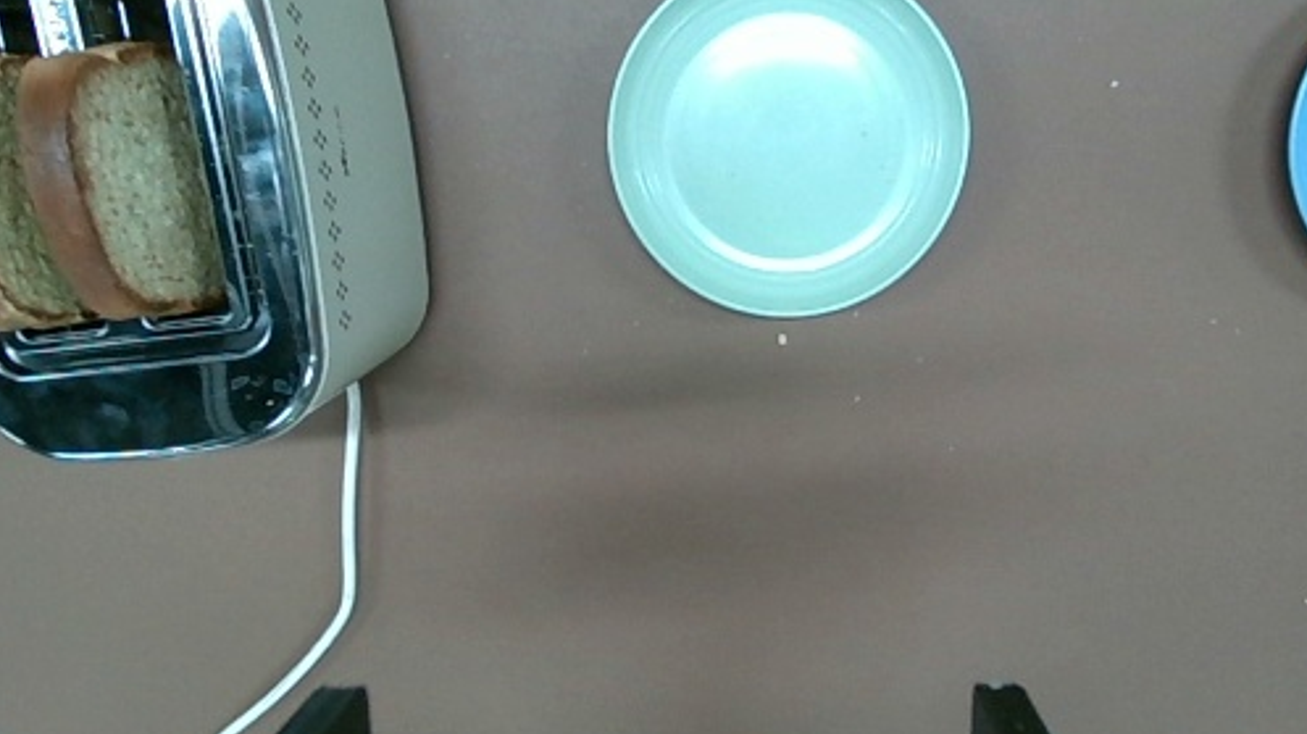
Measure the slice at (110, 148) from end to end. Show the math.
True size ≈ 9.9 cm
Edges: (91, 51), (143, 314)
Size in pixels = √((143 − 91)² + (314 − 51)²) = 268 px
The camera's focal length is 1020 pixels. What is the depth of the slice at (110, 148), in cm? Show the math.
Distance = focal length × true size / size in pixels = 1020 × 9.9 / 268 = 37.7 cm
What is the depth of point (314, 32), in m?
0.444
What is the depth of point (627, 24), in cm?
56.9
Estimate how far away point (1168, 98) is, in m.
0.580
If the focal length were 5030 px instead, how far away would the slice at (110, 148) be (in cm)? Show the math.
Distance = focal length × true size / size in pixels = 5030 × 9.9 / 268 = 185.8 cm
